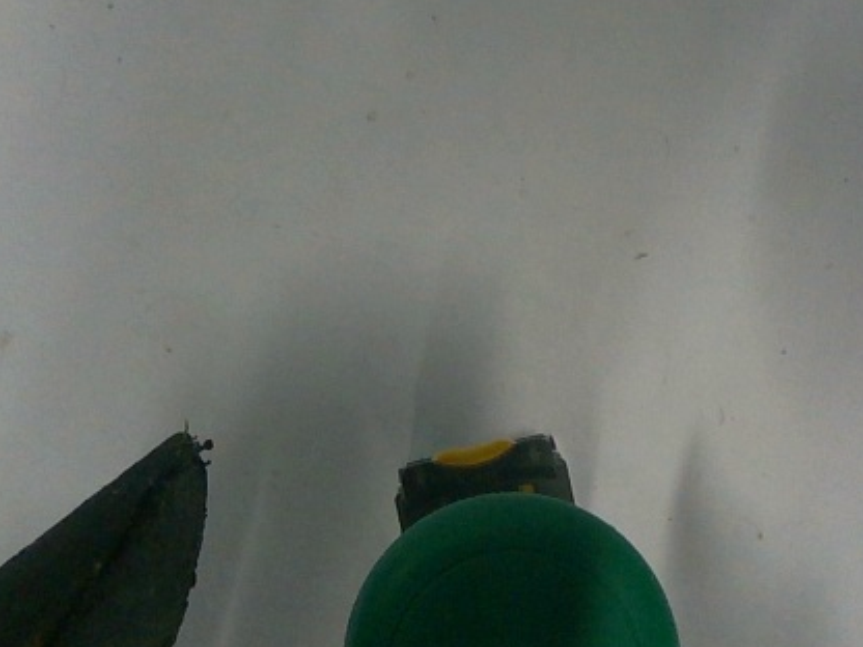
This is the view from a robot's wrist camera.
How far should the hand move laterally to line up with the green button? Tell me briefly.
0.5 cm left, roughly.

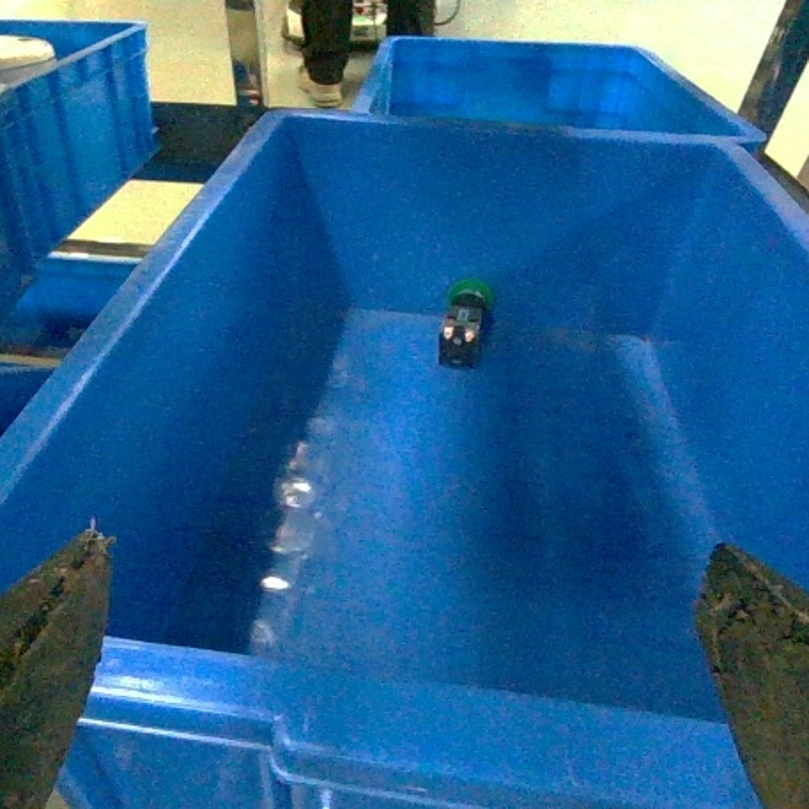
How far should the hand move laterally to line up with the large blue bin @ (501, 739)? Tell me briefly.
2.8 cm right, roughly.

